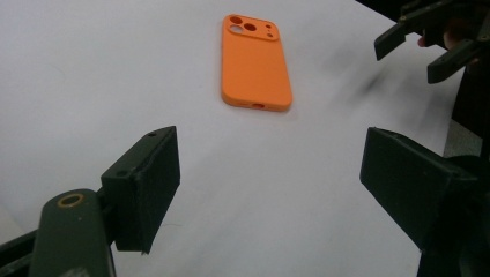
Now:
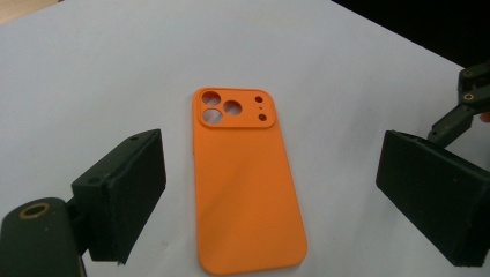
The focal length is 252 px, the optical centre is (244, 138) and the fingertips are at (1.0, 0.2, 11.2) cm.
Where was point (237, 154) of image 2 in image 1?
[250, 49]
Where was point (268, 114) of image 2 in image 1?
[274, 34]
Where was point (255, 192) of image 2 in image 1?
[261, 68]
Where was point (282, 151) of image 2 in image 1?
[281, 54]
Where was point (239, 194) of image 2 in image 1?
[250, 67]
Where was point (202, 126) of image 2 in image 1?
[229, 32]
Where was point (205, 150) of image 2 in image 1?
[230, 44]
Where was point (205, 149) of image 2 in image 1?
[230, 43]
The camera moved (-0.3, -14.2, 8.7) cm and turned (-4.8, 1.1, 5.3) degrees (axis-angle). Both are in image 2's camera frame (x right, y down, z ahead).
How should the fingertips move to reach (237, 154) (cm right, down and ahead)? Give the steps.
In image 1: (250, 49)
Lens distortion: small
Without the rotation = (250, 49) rotated by (4.8, -1.1, -5.3) degrees = (236, 25)
Disparity in y = 25 - 154 = -129 px
Pixels from centre = 25 - 138 = -113 px
Depth = (focal length * move down - pixels from centre * move ahead) / disparity = (252 * (-14.2) - (-113) * 8.7) / (-129) = (-3578.4 - (-983.1)) / (-129) = -2595.3 / (-129) = 20.1 cm
Right of the camera = (x - centre x) * depth / focal length = (237 - 244) * 20.1 / 252 = -0.6 cm
Down from the camera = (y - centre y) * depth / focal length = (154 - 138) * 20.1 / 252 = 1.3 cm
Offset = (right, down, depth) - fingertips = (-0.6, 1.3, 20.1) - (1.0, 0.2, 11.2) = (-1.6, 1.1, 8.9) cm
Between the fingers? no
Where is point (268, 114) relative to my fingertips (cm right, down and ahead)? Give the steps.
In image 1: (274, 34)
Lens distortion: small
Without the rotation = (274, 34) rotated by (4.8, -1.1, -5.3) degrees = (259, 6)
Disparity in y = 6 - 114 = -108 px
Pixels from centre = 6 - 138 = -132 px
Depth = (focal length * move down - pixels from centre * move ahead) / disparity = (252 * (-14.2) - (-132) * 8.7) / (-108) = (-3578.4 - (-1148.4)) / (-108) = -2430 / (-108) = 22.5 cm
Right of the camera = (x - centre x) * depth / focal length = (268 - 244) * 22.5 / 252 = 2.1 cm
Down from the camera = (y - centre y) * depth / focal length = (114 - 138) * 22.5 / 252 = -2.1 cm
Offset = (right, down, depth) - fingertips = (2.1, -2.1, 22.5) - (1.0, 0.2, 11.2) = (1.1, -2.3, 11.3) cm
Between the fingers? no
